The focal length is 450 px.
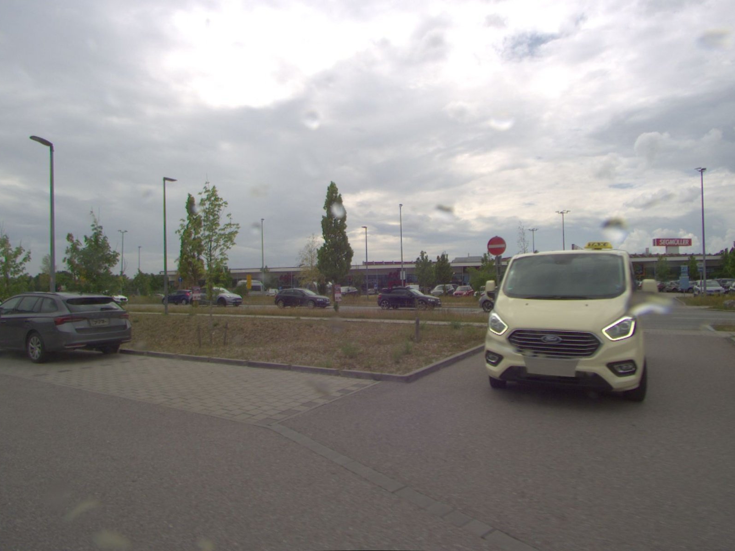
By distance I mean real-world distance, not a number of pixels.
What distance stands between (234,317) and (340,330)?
7196 millimetres

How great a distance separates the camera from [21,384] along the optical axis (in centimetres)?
723

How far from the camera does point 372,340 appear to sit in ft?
40.4

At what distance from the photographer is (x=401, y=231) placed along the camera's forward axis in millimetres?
51654

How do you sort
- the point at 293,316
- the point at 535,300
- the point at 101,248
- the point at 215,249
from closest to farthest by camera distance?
1. the point at 535,300
2. the point at 215,249
3. the point at 101,248
4. the point at 293,316

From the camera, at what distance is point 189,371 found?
27.4ft

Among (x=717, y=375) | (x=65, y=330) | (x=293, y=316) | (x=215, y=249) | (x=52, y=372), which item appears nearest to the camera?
(x=717, y=375)

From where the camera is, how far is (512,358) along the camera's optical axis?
5.64 metres

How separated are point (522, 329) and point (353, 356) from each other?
4624mm

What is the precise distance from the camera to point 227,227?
16.1 m

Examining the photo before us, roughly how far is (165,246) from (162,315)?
3577mm

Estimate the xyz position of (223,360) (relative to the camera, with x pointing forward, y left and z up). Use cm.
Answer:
(918, 292, -168)

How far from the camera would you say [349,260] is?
938 inches

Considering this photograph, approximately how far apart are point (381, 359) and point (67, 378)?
18.6ft

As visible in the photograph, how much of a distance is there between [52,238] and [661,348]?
16912mm

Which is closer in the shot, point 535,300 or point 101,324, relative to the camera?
point 535,300

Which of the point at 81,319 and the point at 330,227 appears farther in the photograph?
the point at 330,227

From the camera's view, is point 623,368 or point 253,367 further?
point 253,367

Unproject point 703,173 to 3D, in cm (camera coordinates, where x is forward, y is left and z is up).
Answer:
(3743, -2779, 808)

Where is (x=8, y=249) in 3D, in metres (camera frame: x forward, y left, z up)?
(22.28, 17.70, 1.23)

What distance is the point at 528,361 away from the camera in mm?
5501

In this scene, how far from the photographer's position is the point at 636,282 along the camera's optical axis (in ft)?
18.9

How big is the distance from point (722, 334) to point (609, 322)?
11.3 meters
